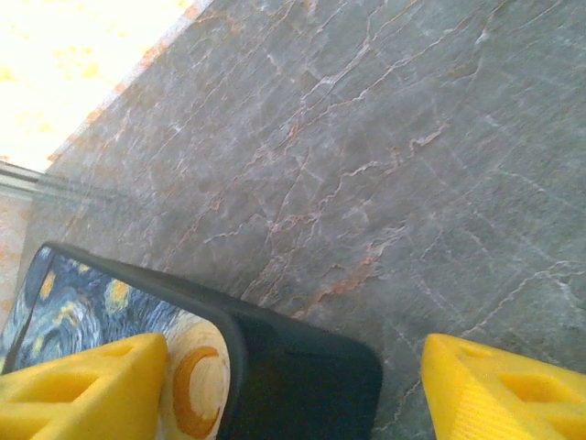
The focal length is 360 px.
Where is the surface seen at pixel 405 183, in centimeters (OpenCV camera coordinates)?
(4.4, -1.3, 14.5)

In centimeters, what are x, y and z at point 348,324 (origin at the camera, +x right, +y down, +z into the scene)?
(2.1, 4.4, 14.6)

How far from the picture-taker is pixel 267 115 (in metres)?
0.212

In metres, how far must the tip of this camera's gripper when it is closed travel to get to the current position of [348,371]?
0.026

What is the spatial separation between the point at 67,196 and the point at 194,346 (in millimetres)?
417

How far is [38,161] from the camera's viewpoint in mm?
550

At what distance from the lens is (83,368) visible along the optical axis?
0.072 m

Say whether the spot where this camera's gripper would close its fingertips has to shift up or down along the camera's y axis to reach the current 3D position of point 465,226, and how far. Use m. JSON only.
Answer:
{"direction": "up", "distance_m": 0.032}

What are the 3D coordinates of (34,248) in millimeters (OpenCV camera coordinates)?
(-337, 41, 455)

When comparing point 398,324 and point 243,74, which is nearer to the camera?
point 398,324

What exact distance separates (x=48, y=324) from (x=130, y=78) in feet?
1.028

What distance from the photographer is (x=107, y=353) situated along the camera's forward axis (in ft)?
0.259

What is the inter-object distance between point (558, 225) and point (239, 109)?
185mm

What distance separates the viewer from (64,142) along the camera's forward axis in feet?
1.631

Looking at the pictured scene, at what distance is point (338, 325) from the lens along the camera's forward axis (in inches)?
5.89

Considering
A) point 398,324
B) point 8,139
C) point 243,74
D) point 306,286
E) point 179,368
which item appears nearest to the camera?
point 179,368

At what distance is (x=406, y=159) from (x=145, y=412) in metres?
0.124

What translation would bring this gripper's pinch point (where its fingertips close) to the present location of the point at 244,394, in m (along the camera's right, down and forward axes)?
(-0.011, 0.002, -0.020)

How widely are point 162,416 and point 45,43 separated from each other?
421 mm

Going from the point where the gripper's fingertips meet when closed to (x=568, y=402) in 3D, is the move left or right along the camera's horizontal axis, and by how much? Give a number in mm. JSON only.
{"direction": "right", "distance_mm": 47}

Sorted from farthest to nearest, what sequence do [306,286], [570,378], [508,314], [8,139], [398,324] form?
[8,139] > [306,286] > [398,324] > [508,314] > [570,378]

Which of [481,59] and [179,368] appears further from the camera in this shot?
[481,59]

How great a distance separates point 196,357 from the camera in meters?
0.085

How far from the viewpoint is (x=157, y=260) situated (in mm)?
253

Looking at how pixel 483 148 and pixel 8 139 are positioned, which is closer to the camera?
pixel 483 148

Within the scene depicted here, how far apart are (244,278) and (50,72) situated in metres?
0.374

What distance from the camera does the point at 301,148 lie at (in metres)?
0.188
